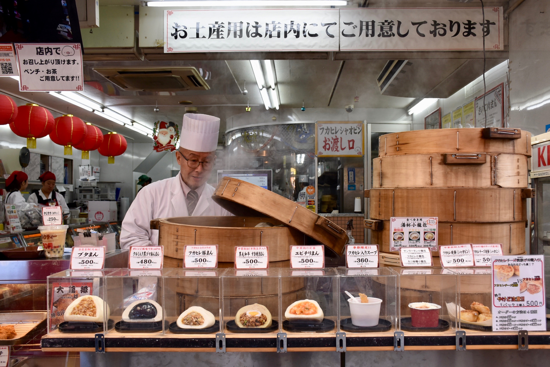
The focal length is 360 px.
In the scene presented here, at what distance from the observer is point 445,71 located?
133 inches

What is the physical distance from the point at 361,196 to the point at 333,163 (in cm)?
78

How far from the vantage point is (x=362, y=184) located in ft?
21.2

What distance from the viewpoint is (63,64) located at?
2775 mm

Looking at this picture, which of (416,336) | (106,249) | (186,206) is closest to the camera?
(416,336)

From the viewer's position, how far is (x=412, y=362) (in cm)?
150

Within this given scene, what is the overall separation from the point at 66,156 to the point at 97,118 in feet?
6.30

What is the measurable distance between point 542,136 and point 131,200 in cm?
1250

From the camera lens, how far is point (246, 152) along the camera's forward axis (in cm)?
691

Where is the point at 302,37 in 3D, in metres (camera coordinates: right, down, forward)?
(0.22, -1.17, 2.89)

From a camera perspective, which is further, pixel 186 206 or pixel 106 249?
pixel 186 206

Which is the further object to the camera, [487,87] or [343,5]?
[487,87]

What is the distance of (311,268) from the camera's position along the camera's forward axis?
1.55 meters

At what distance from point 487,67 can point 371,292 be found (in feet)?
9.49

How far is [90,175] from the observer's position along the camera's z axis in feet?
34.8

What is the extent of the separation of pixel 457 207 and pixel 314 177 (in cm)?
466

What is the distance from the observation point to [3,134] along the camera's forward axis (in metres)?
7.28

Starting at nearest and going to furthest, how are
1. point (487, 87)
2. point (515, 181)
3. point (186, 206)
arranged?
1. point (515, 181)
2. point (186, 206)
3. point (487, 87)

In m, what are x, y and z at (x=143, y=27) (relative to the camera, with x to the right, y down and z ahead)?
(-1.17, -1.39, 3.21)

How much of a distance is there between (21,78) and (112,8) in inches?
40.8

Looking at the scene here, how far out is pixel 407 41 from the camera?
287 cm

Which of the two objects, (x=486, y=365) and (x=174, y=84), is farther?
(x=174, y=84)

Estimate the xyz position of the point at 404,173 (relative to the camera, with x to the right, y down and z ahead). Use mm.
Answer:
(670, -52, 1877)
